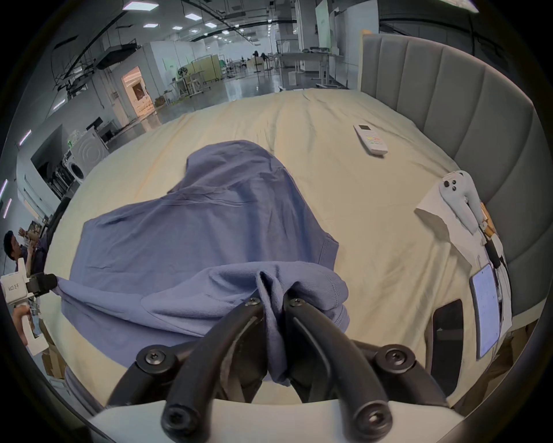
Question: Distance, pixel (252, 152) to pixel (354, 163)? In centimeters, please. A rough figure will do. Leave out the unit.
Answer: 20

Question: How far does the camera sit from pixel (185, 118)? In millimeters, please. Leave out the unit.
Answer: 607

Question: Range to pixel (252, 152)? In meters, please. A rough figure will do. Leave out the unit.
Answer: 0.30

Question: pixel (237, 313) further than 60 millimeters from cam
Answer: Yes

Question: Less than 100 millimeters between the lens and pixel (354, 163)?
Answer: No

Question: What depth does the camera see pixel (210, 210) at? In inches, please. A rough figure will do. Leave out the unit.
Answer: 9

